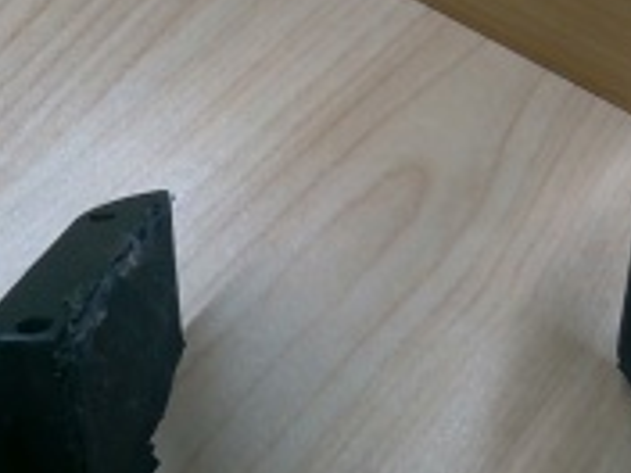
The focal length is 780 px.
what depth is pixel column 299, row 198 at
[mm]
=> Estimated at 117mm.
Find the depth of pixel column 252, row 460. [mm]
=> 98mm, roughly.
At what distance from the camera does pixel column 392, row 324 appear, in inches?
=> 4.2in from the camera.
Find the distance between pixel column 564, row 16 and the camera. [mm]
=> I'd estimate 119mm.
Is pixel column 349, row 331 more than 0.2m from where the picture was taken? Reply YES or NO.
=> NO
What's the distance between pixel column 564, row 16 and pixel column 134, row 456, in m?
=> 0.089m
